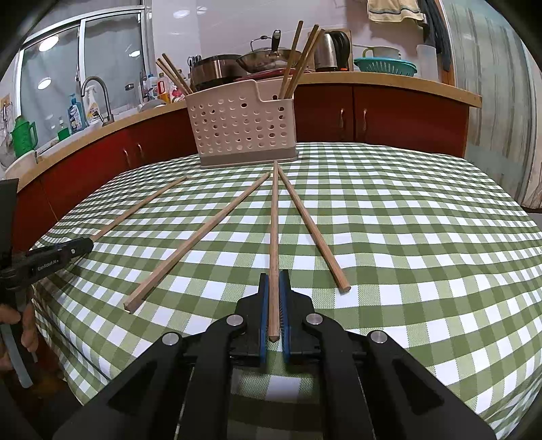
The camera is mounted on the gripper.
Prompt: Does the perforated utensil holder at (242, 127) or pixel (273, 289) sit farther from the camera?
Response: That would be the perforated utensil holder at (242, 127).

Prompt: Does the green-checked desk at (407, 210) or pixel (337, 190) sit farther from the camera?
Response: That would be pixel (337, 190).

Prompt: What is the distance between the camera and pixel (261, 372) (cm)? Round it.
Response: It's roughly 8 cm from the lens.

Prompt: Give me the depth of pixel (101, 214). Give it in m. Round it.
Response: Maybe 0.28 m.

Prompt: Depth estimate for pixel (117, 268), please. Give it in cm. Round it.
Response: It's 16 cm away.

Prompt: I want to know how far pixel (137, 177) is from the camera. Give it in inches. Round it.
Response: I'd say 17 in.

